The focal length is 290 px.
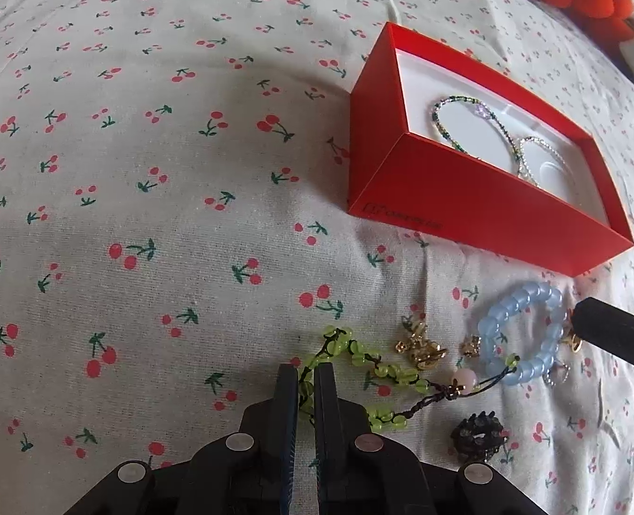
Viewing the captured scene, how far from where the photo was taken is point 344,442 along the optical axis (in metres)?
0.08

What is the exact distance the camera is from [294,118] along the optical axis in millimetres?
172

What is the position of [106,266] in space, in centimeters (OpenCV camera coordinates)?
(-8.4, 0.3, 12.1)

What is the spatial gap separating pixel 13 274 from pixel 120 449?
0.293ft

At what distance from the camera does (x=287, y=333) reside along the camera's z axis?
133mm

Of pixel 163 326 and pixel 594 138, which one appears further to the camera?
pixel 594 138

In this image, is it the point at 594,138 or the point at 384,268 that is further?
the point at 594,138

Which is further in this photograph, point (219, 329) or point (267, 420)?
point (219, 329)

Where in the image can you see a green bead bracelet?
(362,362)

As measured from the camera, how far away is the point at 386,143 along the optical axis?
0.13 meters

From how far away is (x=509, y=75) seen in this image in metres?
0.26

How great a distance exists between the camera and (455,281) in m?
0.17

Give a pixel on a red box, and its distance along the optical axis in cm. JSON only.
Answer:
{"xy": [475, 206], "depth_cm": 14.6}

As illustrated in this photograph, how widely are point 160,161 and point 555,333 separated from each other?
239mm

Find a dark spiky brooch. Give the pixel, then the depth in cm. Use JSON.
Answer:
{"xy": [479, 437], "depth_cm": 12.3}

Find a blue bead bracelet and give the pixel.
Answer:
(522, 333)

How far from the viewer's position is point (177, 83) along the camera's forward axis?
0.16 meters

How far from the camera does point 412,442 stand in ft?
0.42

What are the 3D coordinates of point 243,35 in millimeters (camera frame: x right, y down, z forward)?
(-48, -151, 196)

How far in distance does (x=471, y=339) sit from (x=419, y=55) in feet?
0.52

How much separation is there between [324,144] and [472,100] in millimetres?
94
